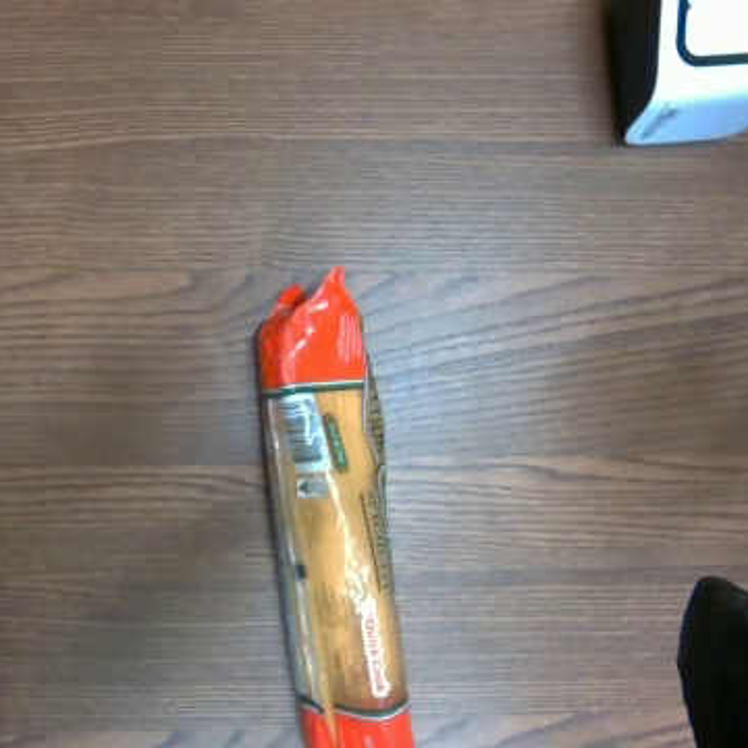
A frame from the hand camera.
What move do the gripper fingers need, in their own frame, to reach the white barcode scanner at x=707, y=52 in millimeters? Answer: right: 230 mm, up: 70 mm, forward: 369 mm
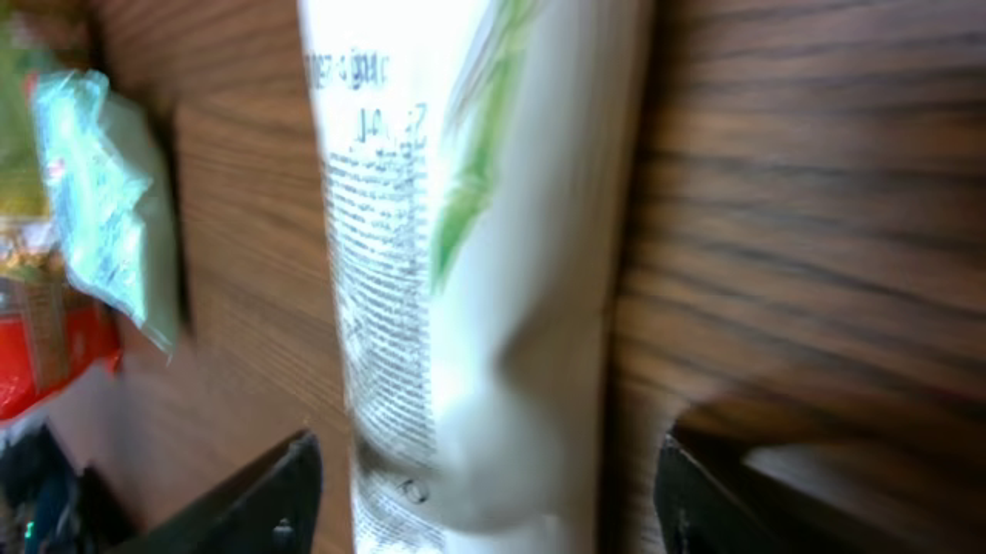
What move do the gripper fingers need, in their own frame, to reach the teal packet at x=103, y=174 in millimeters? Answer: left: 167 mm, up: 22 mm, forward: 140 mm
